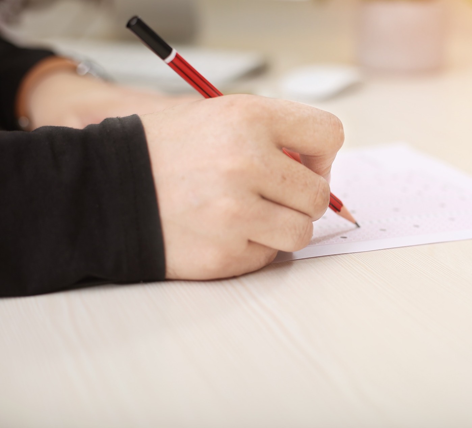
Q: Give me the range from the camera to the red pencil at (202,84). In mm, please. Roughly is fine. Digits only.
A: 414
Q: What is the depth value of the point at (83,326) (mm)? Roughly is fine. Digits only.
A: 366
Q: How far from the camera would you say the point at (48,312) is (mm)? Roughly is fine. Digits only.
A: 377
Q: the depth at the point at (7,312) (mm)? Roughly is fine. Digits only.
A: 377
Q: Camera distance of the point at (23,144) (mm)? Roughly is fine. Digits only.
A: 389
Q: Judging from the image, how far is the red pencil at (202,84) from the point at (48,312) (mm)? Roughly is fine. Digits only.
A: 142
Q: Now find how far the point at (83,326) is from the point at (7,312). In mm, please. Roughly is fine. Digits only.
A: 41
